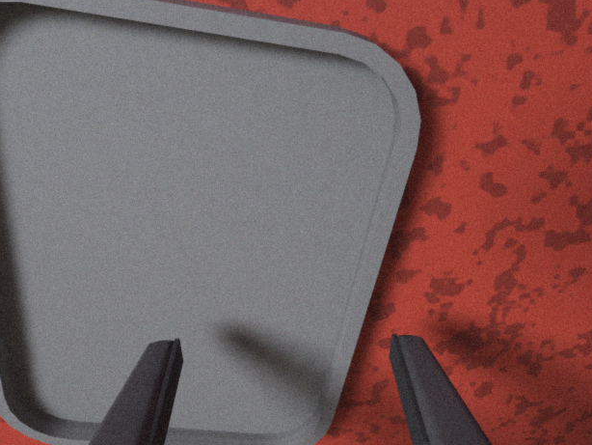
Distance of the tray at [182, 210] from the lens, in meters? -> 0.139
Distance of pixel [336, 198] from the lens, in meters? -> 0.139
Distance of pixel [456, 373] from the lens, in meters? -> 0.183
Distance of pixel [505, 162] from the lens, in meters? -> 0.139
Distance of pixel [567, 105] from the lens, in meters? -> 0.131
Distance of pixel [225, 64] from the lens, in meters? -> 0.118
